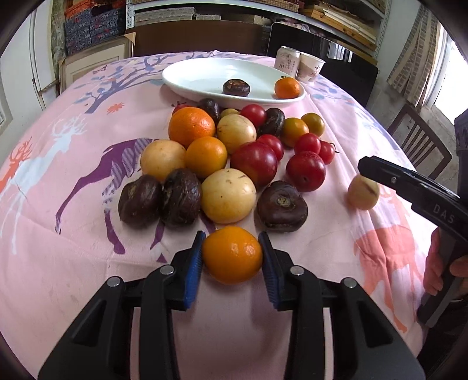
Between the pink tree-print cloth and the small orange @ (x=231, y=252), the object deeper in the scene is the pink tree-print cloth.
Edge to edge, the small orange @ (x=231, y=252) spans three centimetres.
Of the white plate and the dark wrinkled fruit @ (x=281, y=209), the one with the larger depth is the white plate.
